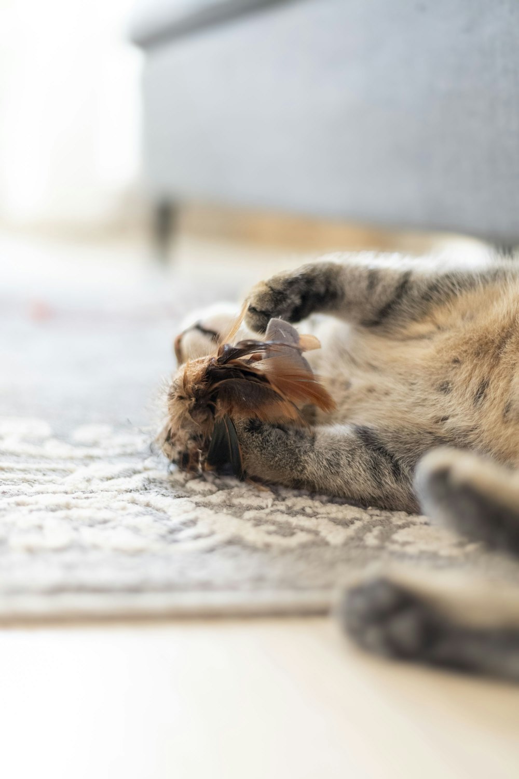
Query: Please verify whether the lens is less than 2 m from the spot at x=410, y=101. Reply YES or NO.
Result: YES
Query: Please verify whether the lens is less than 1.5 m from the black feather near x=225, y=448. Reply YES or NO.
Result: YES
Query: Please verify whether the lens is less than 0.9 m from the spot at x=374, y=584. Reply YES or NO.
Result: YES
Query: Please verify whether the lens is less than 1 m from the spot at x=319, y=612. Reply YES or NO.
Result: YES
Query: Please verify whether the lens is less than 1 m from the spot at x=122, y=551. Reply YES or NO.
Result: YES
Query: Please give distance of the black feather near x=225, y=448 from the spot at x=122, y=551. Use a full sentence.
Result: The distance separating the black feather near x=225, y=448 and the spot at x=122, y=551 is roughly 11.2 cm.
